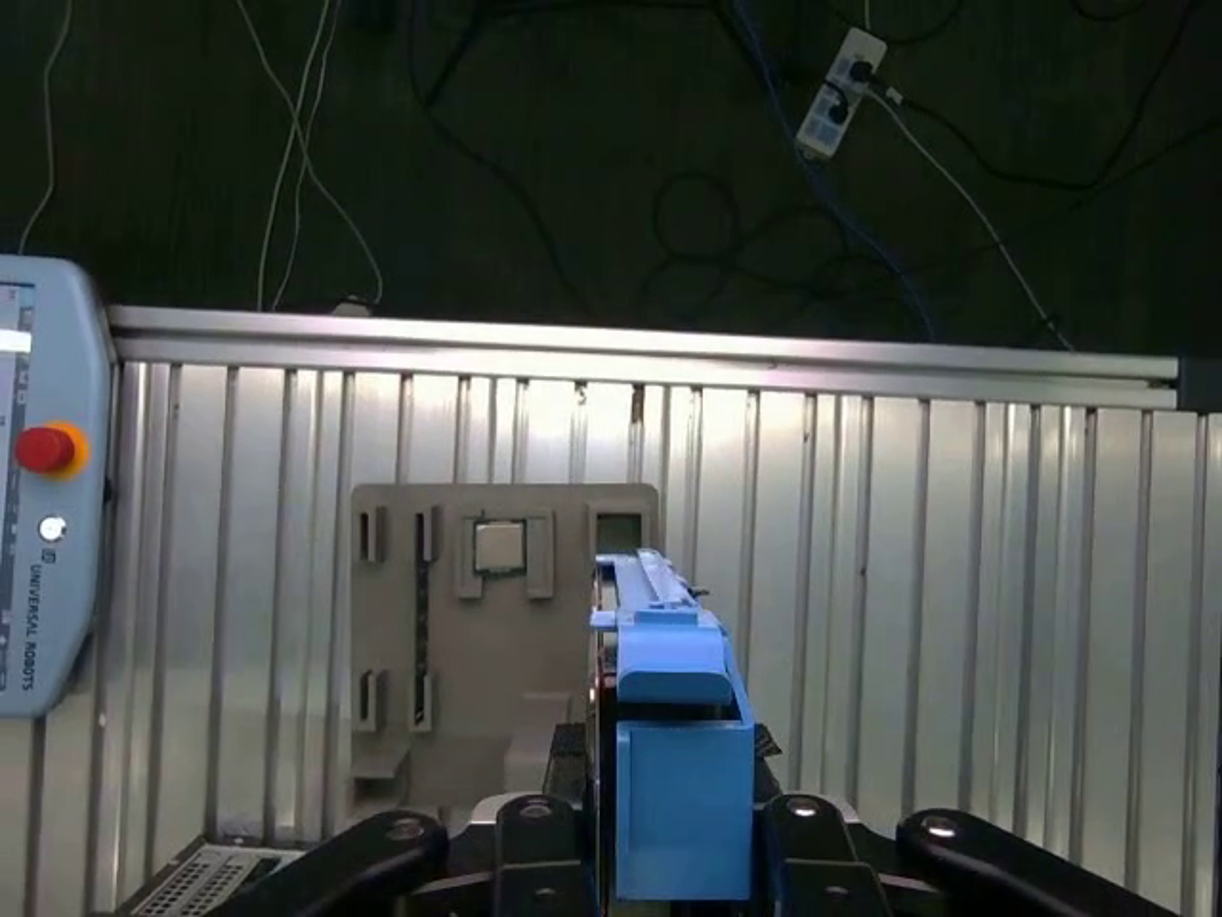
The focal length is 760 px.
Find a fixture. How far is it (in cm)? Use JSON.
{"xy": [501, 650], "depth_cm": 51.0}
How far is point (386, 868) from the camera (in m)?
0.097
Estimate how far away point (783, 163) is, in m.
1.371
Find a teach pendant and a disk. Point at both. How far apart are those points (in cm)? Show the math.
Teach pendant: at (39, 516), depth ≈ 48.2 cm
Disk: at (669, 763), depth ≈ 11.3 cm
Difference in the image plane ≈ 37.5 cm
Depth difference = 48.2 - 11.3 = 36.9 cm
Distance = sqrt(difference in the image plane^2 + depth difference^2) = sqrt(37.5^2 + 36.9^2) = 52.6 cm
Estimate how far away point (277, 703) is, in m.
0.518
